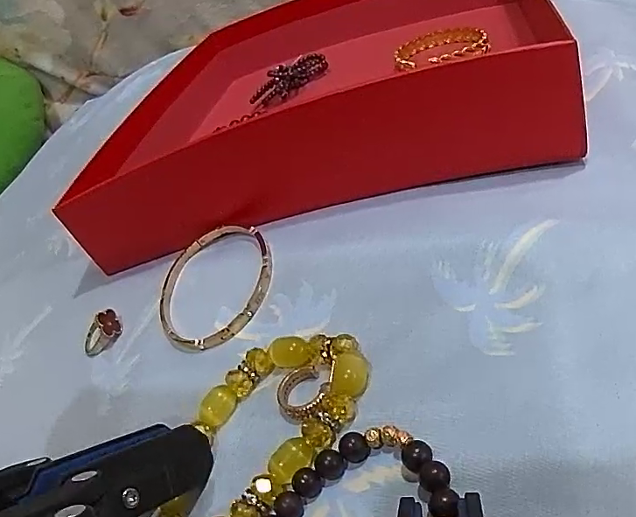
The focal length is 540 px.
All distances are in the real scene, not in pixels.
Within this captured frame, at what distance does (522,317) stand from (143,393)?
0.140m

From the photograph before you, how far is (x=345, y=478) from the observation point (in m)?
0.133

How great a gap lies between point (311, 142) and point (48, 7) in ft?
1.921

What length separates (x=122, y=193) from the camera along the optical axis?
233 millimetres

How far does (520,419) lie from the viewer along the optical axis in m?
0.123

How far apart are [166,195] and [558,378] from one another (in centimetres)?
17.5

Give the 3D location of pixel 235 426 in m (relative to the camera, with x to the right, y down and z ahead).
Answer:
(-0.027, 0.051, 0.164)

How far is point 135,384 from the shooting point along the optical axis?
0.203 metres

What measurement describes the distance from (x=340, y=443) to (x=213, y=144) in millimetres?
128

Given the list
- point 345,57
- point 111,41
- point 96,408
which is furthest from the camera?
point 111,41

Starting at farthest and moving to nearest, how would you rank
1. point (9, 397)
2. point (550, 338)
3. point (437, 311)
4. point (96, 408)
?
point (9, 397), point (96, 408), point (437, 311), point (550, 338)

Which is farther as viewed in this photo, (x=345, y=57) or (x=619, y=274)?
(x=345, y=57)

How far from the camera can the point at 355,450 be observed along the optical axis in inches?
5.30

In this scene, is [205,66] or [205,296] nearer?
[205,296]

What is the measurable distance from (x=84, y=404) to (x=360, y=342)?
0.127 metres

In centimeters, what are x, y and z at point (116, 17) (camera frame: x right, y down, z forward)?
(-25.9, -30.5, 59.6)

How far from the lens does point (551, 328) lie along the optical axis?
0.139 metres

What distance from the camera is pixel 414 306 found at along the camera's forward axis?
16.6 cm

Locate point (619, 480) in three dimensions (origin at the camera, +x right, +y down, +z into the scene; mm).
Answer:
(67, 48, 100)

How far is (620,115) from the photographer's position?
0.665 feet

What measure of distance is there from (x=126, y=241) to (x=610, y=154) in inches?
8.48

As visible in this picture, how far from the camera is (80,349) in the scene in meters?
0.240
